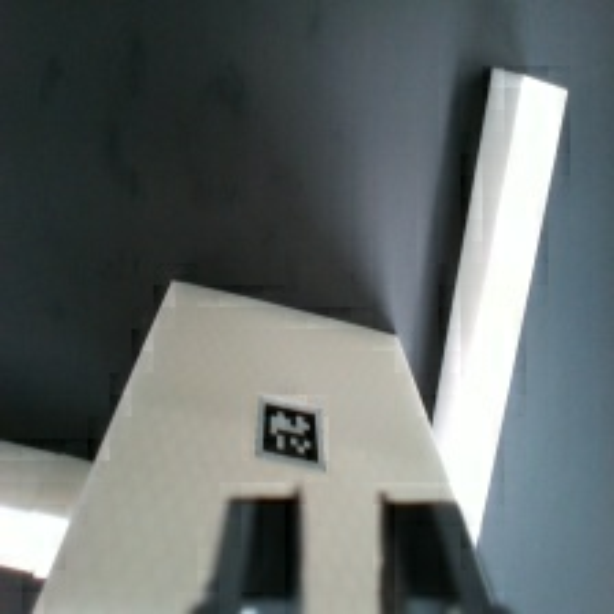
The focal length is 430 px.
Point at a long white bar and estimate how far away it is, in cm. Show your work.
Location: (500, 248)
Opposite edges: (452, 301), (522, 313)
Size in the image = √((522 − 452)² + (313 − 301)²) = 71 px
True size ≈ 3.6 cm
Depth = focal length × true size / size in the image = 430 × 3.6 / 71 = 21.8 cm
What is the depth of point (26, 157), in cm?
20.8
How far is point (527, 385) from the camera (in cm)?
24.8
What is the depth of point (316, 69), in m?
0.208
